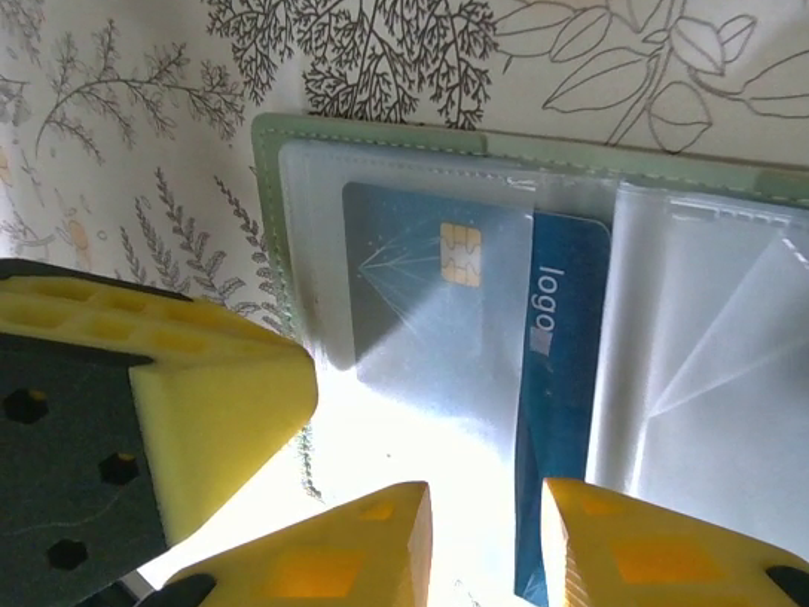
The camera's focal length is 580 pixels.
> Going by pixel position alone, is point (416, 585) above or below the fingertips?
Below.
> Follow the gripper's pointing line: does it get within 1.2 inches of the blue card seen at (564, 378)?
Yes.
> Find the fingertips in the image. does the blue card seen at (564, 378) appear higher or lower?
Higher.
